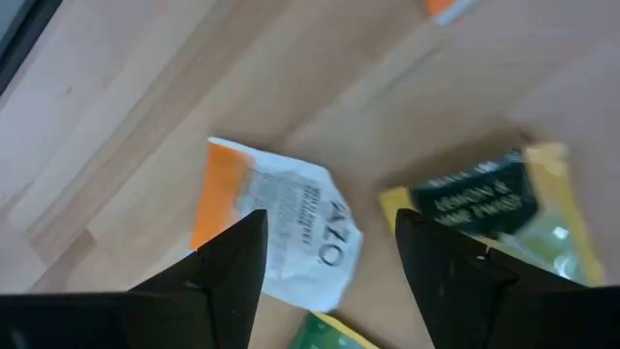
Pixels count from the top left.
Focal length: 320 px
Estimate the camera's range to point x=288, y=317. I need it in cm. 15.2 cm
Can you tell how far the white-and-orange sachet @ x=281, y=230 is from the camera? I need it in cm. 14.1 cm
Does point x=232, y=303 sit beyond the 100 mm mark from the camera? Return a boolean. False
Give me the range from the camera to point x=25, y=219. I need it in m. 0.196 m
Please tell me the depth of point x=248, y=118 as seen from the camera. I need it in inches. 5.7 in
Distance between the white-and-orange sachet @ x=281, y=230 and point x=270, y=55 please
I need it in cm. 7.7 cm
